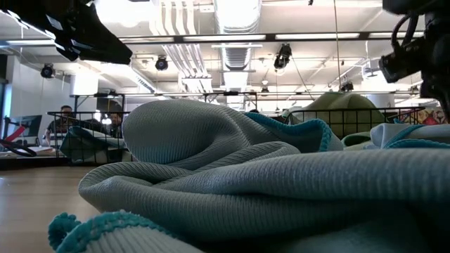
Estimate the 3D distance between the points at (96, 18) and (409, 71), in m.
0.456
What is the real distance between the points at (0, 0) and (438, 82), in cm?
56.1
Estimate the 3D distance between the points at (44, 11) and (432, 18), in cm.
48.5
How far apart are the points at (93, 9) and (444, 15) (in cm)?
46.3
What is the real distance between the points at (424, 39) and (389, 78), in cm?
6.2
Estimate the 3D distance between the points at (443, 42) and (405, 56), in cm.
6.7
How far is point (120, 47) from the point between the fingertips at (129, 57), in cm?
3.1
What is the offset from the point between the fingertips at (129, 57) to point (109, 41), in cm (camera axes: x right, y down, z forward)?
-1.2, -1.2, -4.1
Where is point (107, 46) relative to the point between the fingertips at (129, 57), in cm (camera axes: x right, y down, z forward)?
-1.5, -0.4, -4.2
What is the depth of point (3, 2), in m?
0.291
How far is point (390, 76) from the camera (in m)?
0.345
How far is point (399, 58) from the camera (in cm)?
31.1
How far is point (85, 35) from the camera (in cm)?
31.0
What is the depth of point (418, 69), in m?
0.341
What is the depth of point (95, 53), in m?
0.369
